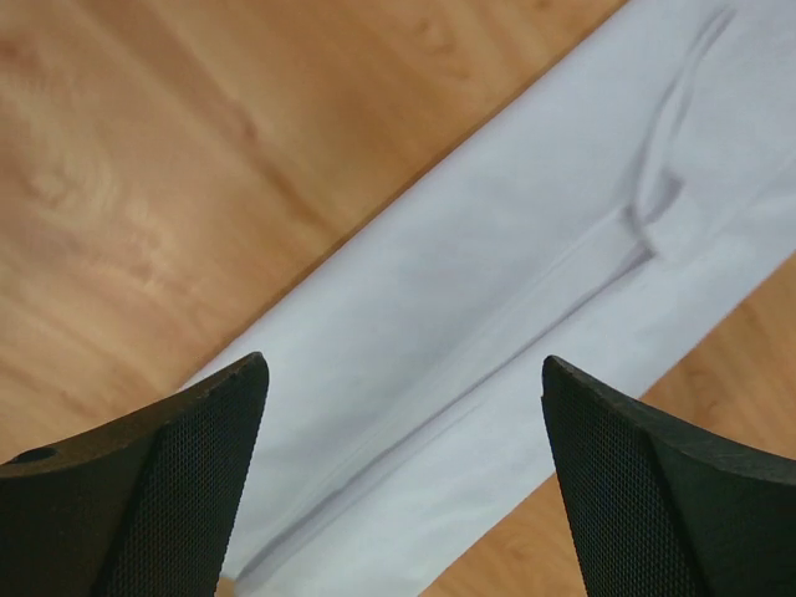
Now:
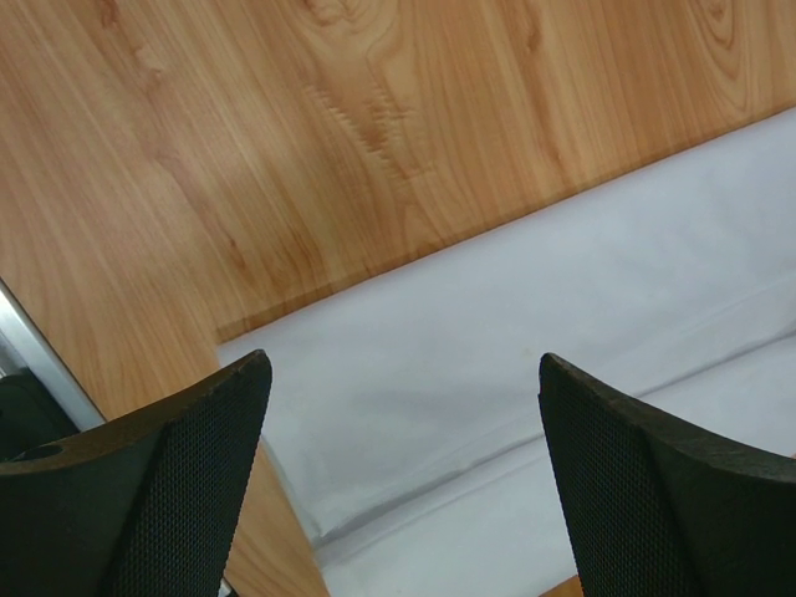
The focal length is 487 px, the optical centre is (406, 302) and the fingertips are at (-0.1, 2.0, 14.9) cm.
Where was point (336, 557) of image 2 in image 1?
[249, 587]
